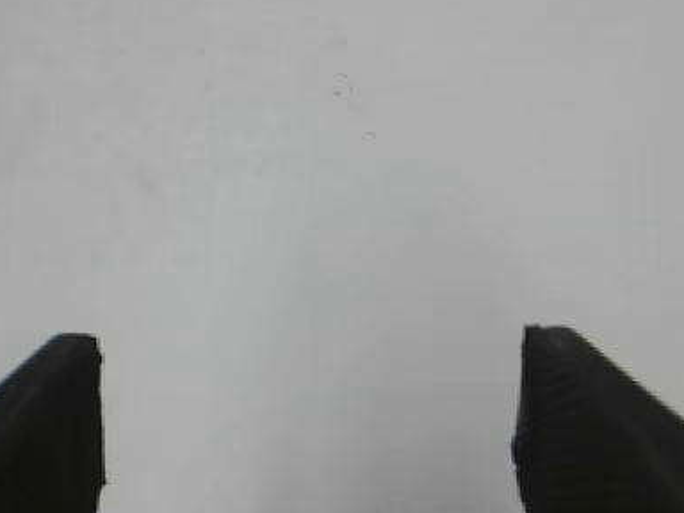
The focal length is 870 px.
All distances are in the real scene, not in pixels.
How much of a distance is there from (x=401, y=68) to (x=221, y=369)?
20.4 cm

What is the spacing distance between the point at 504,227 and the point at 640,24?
0.576 ft

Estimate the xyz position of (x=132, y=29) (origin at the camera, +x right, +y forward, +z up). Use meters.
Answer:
(-0.119, 0.488, 0.129)

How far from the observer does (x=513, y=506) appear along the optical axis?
1.125 feet

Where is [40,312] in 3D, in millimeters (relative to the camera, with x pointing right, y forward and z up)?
(-132, 383, -24)

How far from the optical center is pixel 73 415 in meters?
0.11

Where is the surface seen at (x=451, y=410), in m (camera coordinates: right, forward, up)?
(0.045, 0.364, -0.063)

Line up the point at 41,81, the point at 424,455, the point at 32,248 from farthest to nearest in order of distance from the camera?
1. the point at 41,81
2. the point at 32,248
3. the point at 424,455

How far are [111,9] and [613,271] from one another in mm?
311

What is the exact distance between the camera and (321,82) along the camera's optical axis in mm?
470

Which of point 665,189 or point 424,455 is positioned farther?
point 665,189

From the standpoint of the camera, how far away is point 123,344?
1.232 feet

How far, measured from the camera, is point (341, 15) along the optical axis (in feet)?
1.65

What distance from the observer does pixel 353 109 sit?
1.508 ft

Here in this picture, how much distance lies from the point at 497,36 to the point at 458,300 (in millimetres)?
180

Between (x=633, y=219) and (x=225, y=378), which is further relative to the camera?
(x=633, y=219)

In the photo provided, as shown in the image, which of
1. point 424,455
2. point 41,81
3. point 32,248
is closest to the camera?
point 424,455

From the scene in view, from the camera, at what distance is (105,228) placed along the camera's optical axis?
0.41 metres

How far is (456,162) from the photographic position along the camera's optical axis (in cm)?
44.1

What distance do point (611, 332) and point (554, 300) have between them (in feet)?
0.09

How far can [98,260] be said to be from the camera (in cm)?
39.9

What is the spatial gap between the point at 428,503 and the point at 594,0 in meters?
0.32

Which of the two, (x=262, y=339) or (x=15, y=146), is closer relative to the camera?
(x=262, y=339)
